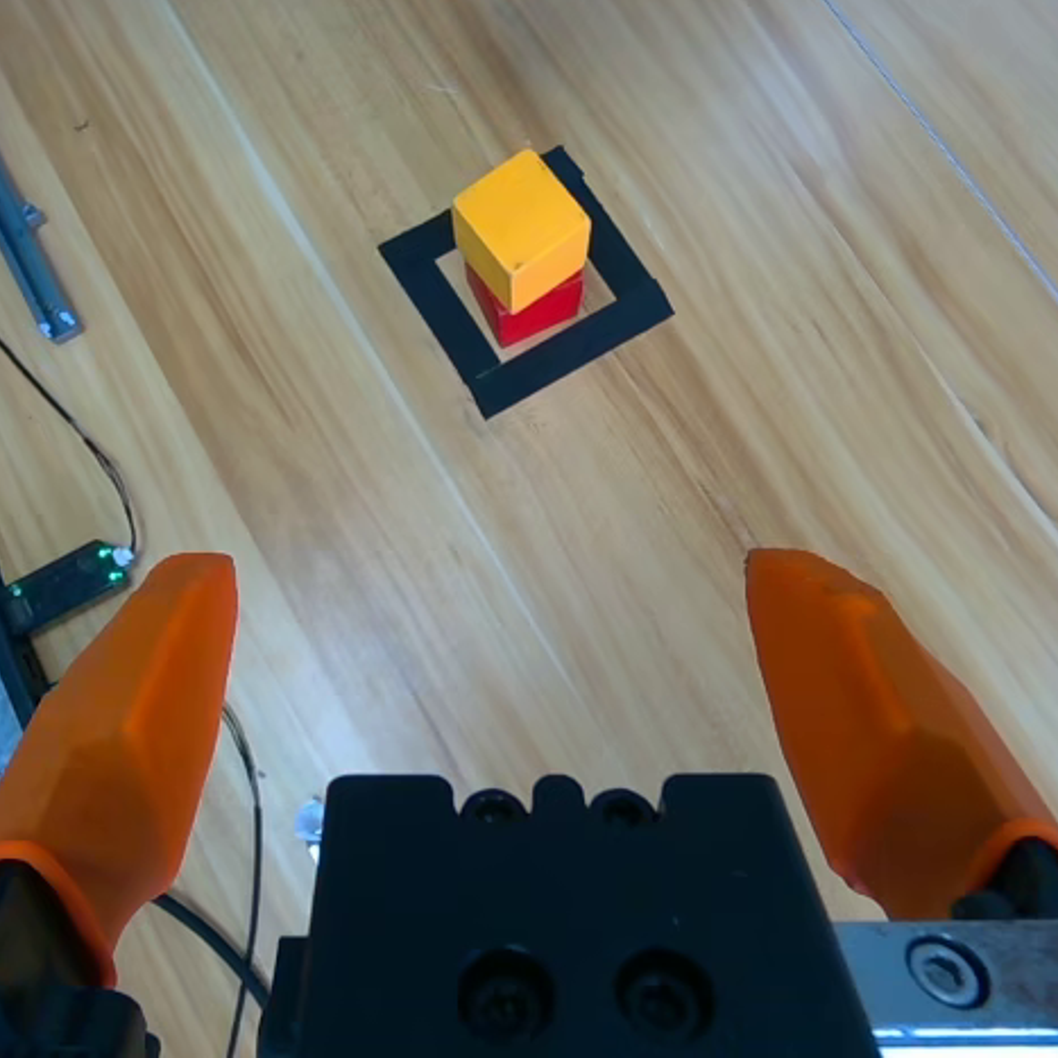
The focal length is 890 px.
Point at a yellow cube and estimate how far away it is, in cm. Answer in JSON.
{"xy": [519, 225], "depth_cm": 33.9}
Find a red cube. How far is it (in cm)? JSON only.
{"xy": [560, 304], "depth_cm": 39.4}
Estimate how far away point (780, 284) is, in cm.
41.4
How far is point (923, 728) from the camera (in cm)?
10.0
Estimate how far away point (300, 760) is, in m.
0.388
